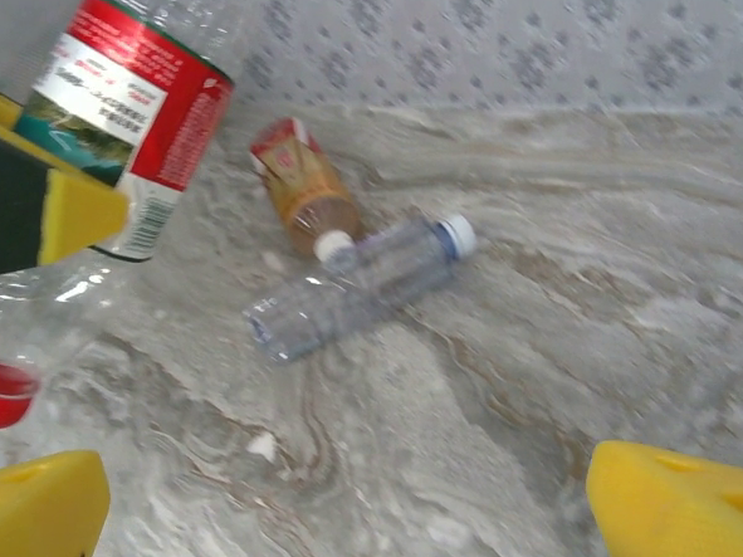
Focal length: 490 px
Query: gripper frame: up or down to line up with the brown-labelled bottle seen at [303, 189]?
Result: down
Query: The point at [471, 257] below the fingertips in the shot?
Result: no
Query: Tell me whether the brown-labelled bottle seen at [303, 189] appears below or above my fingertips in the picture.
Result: above
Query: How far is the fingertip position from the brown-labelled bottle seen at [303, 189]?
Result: approximately 33.7 centimeters
